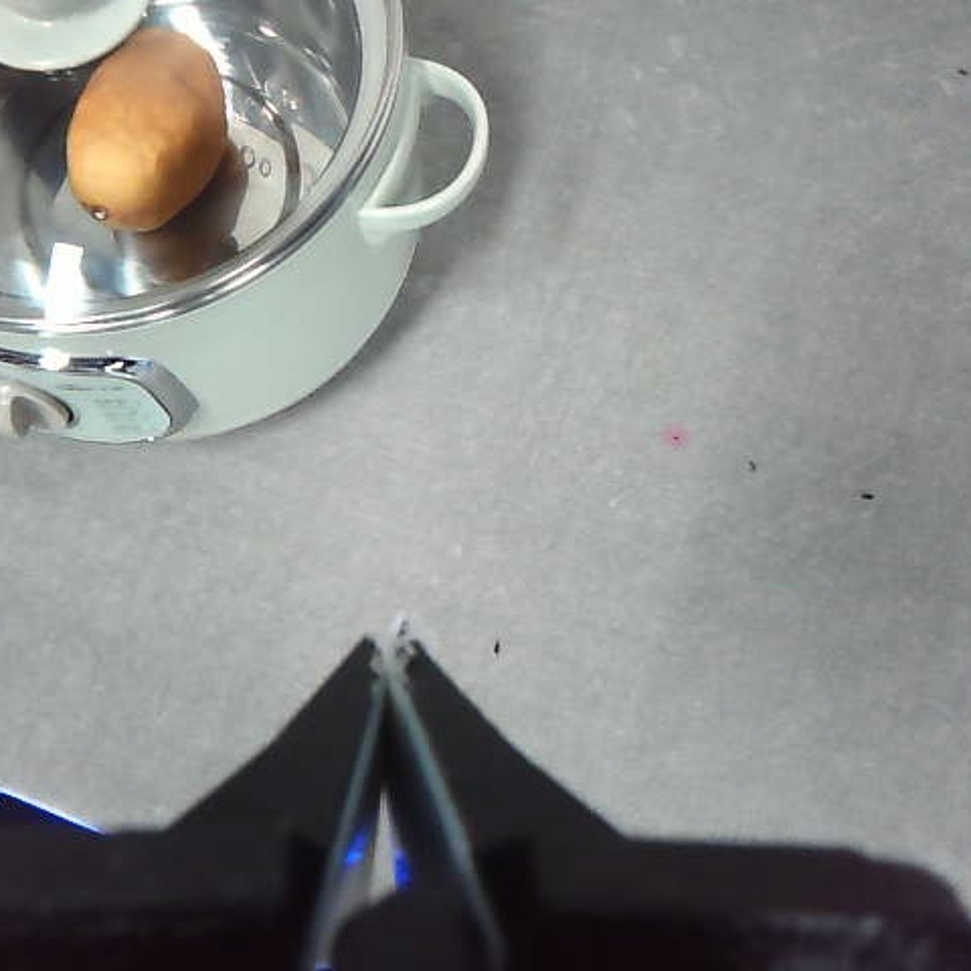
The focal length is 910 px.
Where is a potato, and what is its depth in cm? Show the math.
Location: (148, 126)
Edges: (78, 200), (213, 65)
Apparent span = sqrt((213 - 78)**2 + (200 - 65)**2) = 191 px
Physical span ~ 8.3 cm
Depth = focal length * physical span / apparent span = 910 * 8.3 / 191 = 39.5 cm
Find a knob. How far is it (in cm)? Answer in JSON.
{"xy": [19, 405], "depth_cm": 35.7}
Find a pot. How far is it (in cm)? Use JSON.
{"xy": [90, 332], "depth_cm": 31.9}
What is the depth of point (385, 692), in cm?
11.0
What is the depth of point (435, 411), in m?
0.449
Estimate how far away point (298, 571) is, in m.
0.430
